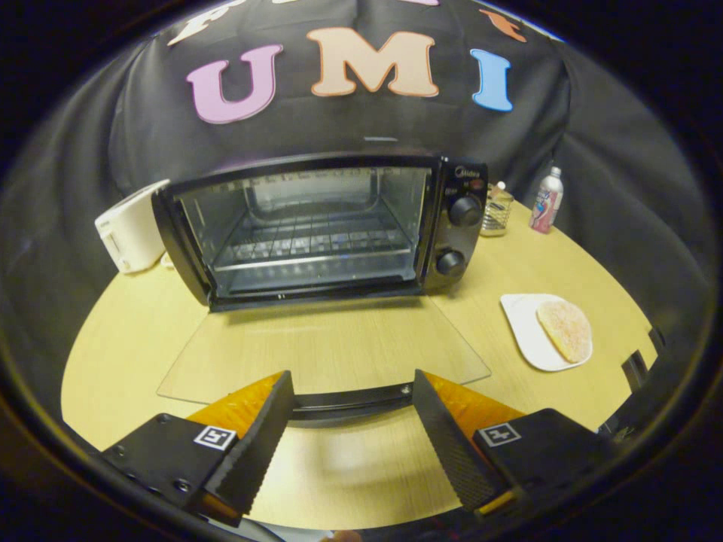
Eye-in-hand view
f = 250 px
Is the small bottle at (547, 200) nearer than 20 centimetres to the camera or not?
No
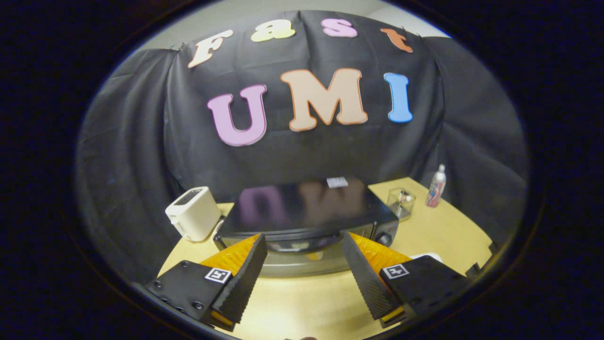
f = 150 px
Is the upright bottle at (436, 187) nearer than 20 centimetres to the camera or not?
No
